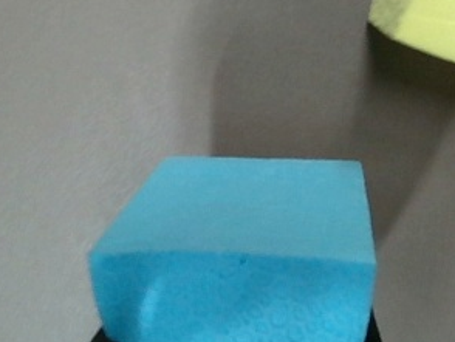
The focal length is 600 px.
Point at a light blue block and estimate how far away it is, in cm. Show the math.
Position in the image: (234, 266)
Edge pixels: (102, 321), (367, 321)
Span in pixels = 367 − 102 = 265 px
True span ≈ 5.5 cm
Distance from the camera = focal length × true span / span in pixels = 600 × 5.5 / 265 = 12.5 cm
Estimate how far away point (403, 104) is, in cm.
20.1
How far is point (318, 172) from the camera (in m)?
0.164
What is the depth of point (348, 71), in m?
0.199
